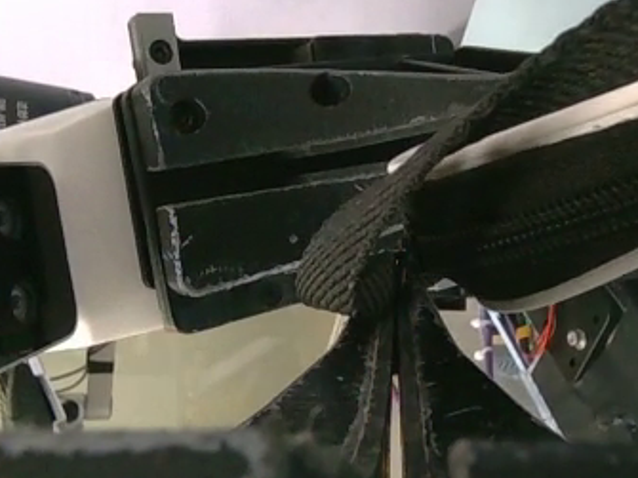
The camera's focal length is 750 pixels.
i need the depth for point (351, 414)
In mm, please.
84

Give me the direct distance from point (202, 179) to point (444, 357). In mm, please.
96

how far away is point (425, 351) from point (231, 256)
In mm, please.
84

Between point (75, 328) and point (94, 33), what's the distance, in mm?
593

quick check: point (94, 33) or point (444, 357) closer to cam?
point (444, 357)

What's the distance from my viewpoint to point (75, 328), in mm?
190

So how far away from us is point (231, 256) in this picture, in mm?
180

